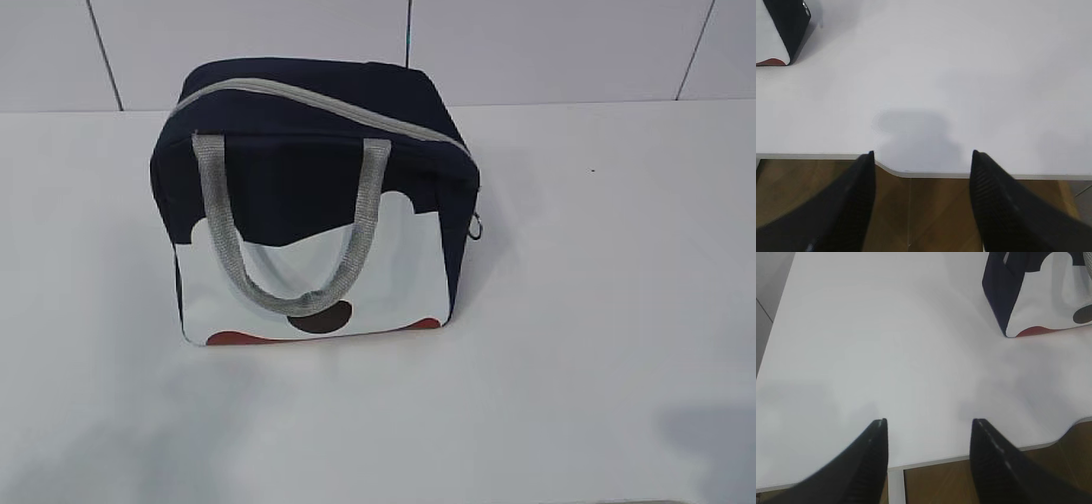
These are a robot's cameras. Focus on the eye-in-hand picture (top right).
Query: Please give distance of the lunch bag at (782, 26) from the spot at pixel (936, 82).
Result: About 9.8 in.
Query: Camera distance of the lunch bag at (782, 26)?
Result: About 15.5 in.
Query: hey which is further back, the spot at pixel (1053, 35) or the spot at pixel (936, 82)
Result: The spot at pixel (1053, 35).
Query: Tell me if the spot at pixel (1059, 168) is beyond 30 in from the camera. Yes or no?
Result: No.
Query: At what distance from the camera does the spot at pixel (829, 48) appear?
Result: About 17.8 in.
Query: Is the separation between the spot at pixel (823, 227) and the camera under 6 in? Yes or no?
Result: Yes.
